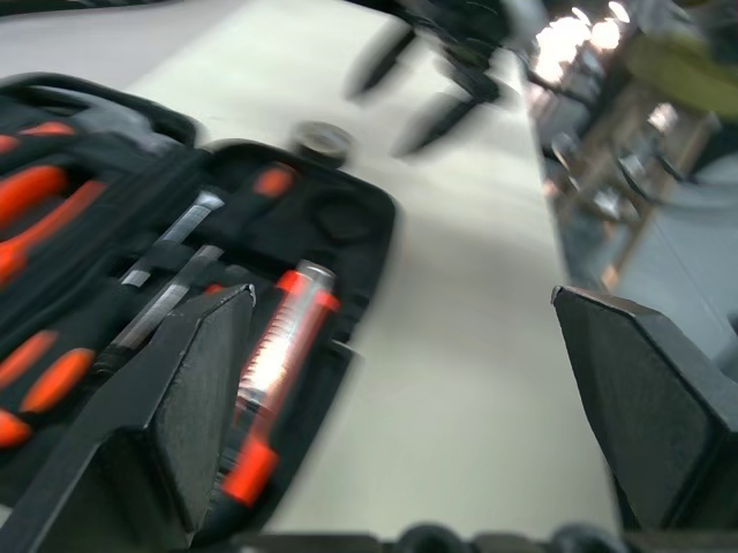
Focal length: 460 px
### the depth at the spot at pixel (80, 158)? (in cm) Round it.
26 cm

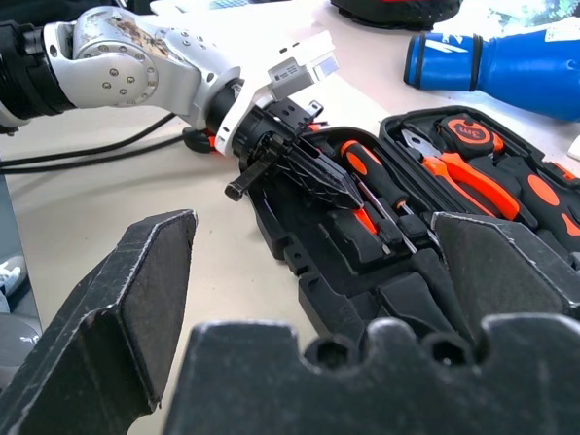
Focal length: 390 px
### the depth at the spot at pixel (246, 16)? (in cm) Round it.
63 cm

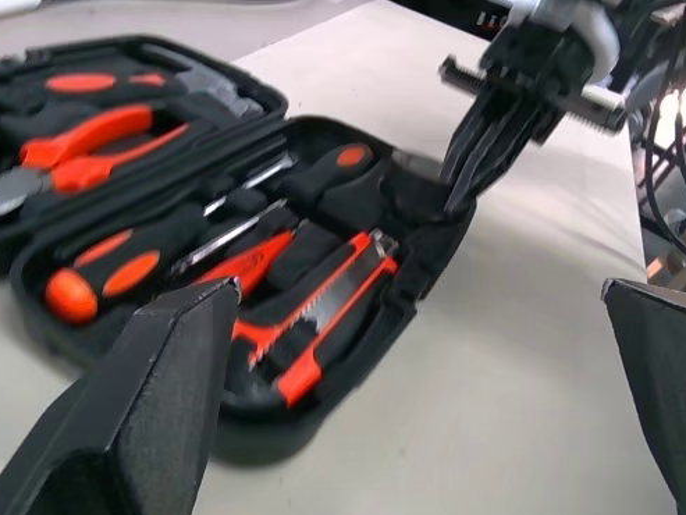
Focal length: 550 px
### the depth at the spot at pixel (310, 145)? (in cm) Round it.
36 cm

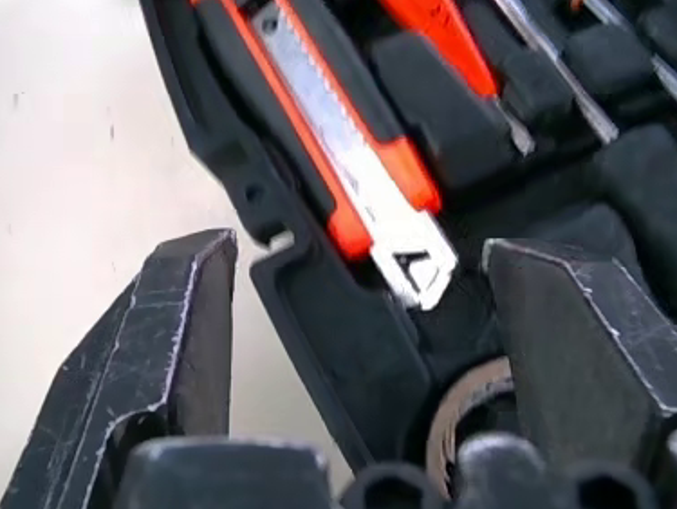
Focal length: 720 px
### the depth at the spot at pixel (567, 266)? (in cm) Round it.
9 cm

